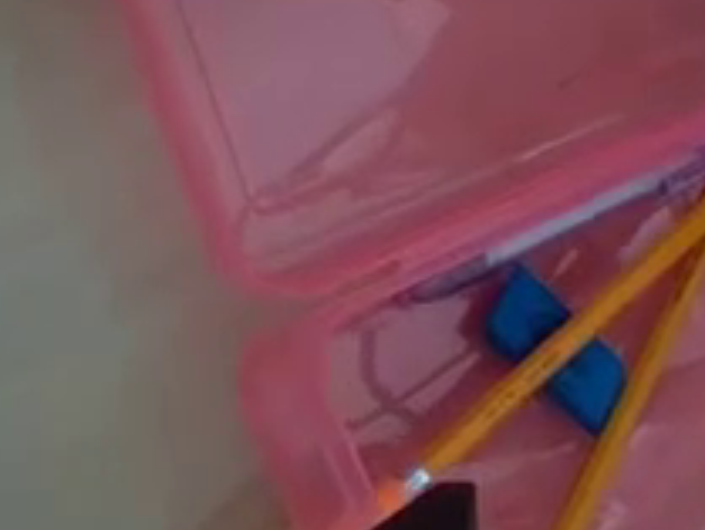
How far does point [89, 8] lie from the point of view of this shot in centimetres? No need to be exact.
23cm.
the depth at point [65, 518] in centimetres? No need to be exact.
22cm.
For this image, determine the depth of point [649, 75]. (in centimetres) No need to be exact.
32cm.
